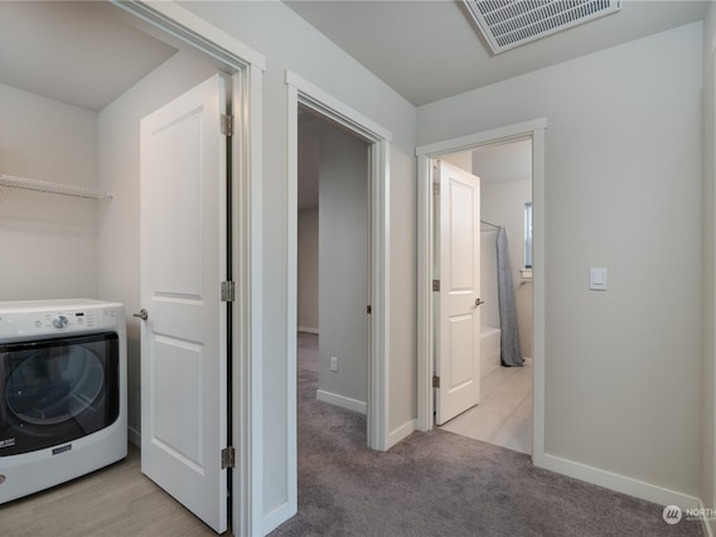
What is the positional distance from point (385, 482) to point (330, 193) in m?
2.19

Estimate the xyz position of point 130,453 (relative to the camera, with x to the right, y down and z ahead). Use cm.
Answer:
(-145, 118, 233)

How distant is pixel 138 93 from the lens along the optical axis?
2.38 meters

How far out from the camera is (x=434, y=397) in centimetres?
279

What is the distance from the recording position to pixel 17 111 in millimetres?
2436

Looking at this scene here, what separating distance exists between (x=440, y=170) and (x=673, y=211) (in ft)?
4.58

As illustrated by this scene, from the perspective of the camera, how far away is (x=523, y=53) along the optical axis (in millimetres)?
2074

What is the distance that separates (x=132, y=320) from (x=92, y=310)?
1.41 ft

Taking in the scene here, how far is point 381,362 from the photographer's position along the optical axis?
2389 millimetres

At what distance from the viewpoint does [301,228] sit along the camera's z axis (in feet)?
23.5

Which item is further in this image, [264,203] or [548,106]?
[548,106]

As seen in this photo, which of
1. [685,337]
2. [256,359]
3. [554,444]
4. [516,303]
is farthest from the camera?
[516,303]

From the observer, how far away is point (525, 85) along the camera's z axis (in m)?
2.29

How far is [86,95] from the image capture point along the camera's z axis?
2520mm

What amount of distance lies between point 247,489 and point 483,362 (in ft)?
11.1

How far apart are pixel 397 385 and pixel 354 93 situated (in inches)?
74.3

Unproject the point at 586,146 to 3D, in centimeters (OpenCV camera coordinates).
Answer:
(129, -68, 209)

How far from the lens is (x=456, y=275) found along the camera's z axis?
296cm

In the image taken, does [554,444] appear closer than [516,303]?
Yes

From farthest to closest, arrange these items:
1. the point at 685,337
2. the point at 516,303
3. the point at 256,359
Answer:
1. the point at 516,303
2. the point at 685,337
3. the point at 256,359

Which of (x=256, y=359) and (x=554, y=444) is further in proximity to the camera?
(x=554, y=444)

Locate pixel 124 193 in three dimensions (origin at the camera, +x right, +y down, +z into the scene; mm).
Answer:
(-1596, -512, 2491)

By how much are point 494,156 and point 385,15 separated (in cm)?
280
